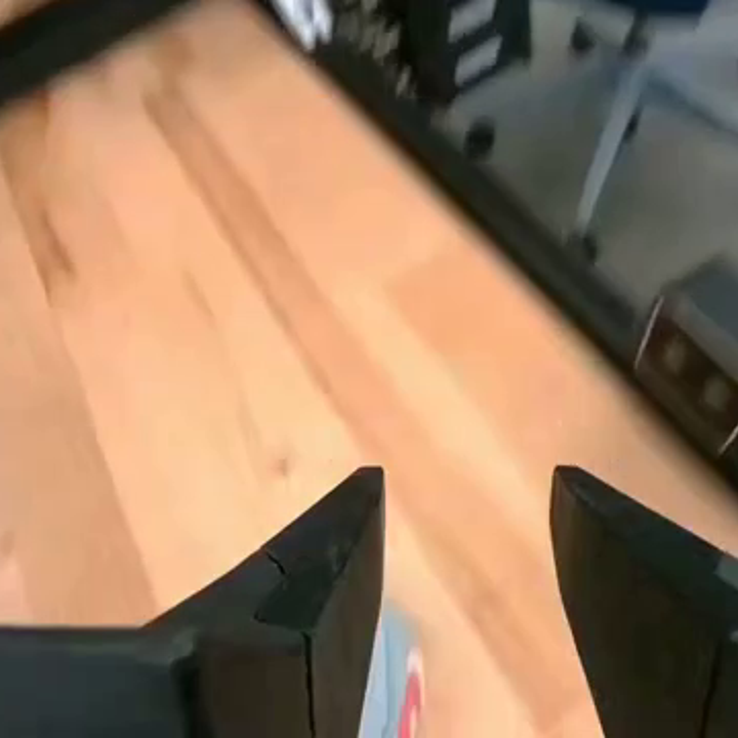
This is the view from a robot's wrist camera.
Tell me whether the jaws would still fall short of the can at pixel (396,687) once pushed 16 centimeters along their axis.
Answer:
No.
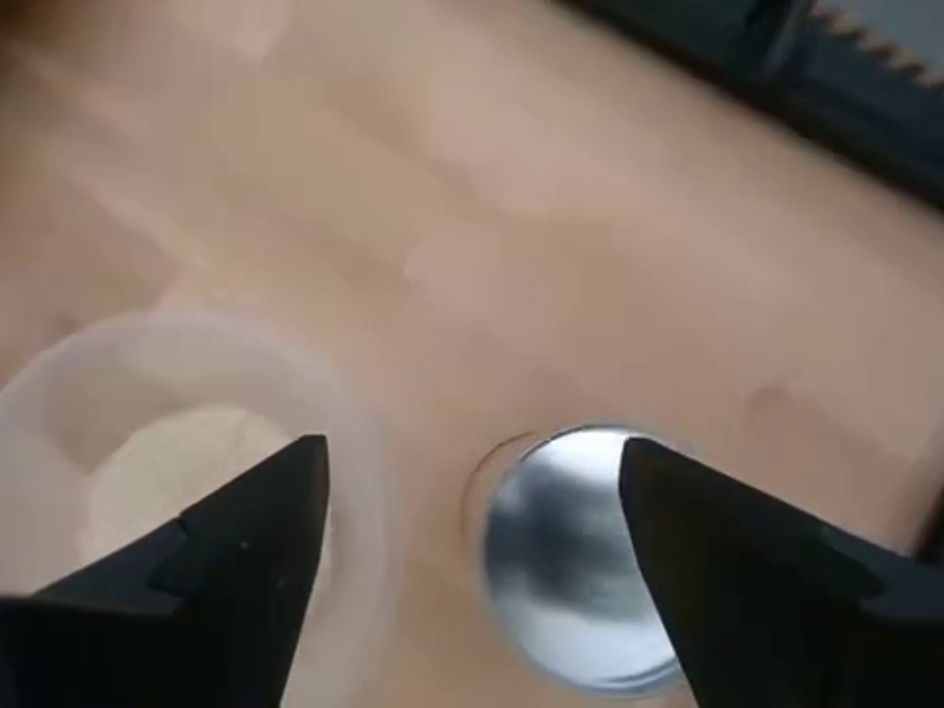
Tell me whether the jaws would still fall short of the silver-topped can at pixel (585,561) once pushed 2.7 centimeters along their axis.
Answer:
Yes.
